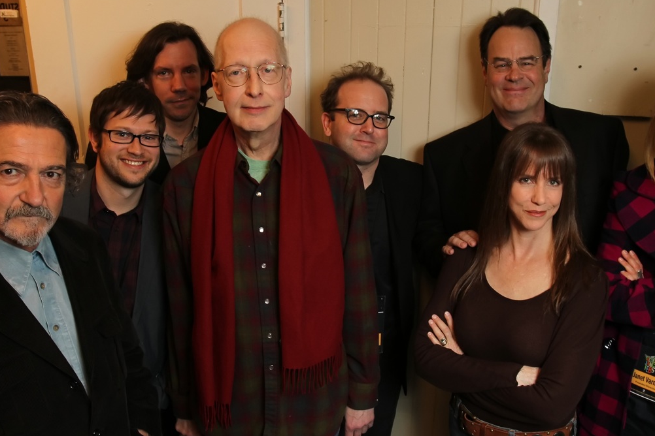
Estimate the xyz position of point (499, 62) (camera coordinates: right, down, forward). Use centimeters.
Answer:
(55, -50, 184)

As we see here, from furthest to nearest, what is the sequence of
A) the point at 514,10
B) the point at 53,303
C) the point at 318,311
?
the point at 514,10
the point at 318,311
the point at 53,303

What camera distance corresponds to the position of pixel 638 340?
5.26 feet

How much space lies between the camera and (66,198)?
5.51 feet

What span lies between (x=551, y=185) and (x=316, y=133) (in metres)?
1.02

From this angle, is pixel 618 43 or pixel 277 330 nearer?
pixel 277 330

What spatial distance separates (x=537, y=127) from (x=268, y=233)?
0.76 metres

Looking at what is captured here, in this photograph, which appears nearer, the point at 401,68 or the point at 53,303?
the point at 53,303

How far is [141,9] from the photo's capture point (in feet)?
7.09

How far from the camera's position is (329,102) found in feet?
6.26

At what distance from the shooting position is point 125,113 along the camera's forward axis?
64.3 inches

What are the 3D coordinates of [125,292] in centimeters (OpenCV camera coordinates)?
(-60, 22, 171)

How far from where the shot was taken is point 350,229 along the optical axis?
1604mm

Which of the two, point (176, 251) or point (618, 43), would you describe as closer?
point (176, 251)

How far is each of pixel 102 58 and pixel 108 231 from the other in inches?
33.9

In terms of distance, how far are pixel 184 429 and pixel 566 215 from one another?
124cm

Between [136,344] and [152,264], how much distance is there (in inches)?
10.5

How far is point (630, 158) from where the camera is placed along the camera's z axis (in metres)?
2.08

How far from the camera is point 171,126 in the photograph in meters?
2.05

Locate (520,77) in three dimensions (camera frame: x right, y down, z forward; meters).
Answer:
(0.61, -0.44, 1.81)

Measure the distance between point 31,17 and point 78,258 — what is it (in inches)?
52.5

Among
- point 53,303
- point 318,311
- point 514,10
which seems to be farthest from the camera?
point 514,10

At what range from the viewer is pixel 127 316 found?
1.49 metres
